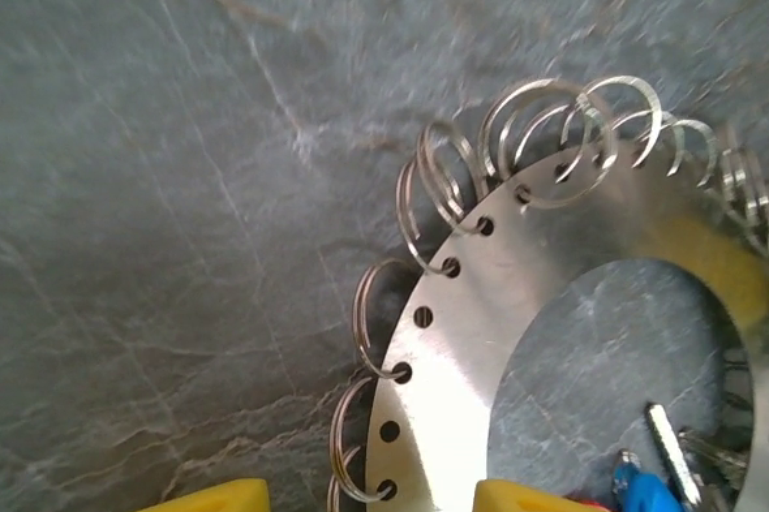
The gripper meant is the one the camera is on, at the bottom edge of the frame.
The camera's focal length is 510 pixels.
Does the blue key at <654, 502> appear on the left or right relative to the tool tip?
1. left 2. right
2
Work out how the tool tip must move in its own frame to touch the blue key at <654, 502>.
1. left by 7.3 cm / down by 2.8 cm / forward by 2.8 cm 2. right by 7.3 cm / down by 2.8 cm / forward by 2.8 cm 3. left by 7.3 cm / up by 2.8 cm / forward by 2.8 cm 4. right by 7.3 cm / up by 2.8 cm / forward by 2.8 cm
2
